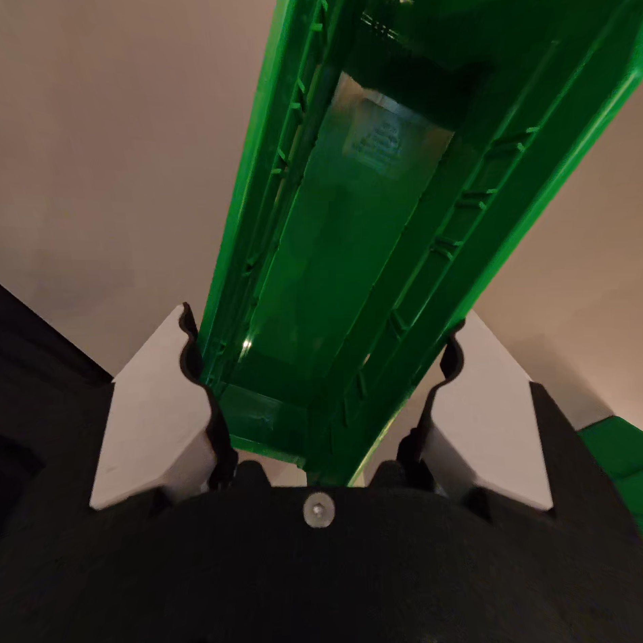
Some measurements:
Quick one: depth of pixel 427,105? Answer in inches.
About 5.9 in.

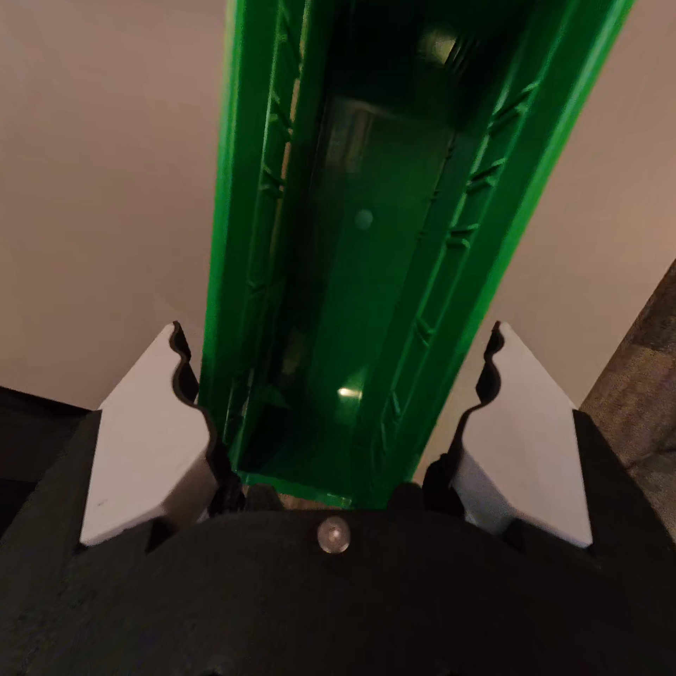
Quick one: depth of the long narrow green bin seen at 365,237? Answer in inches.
About 7.6 in.

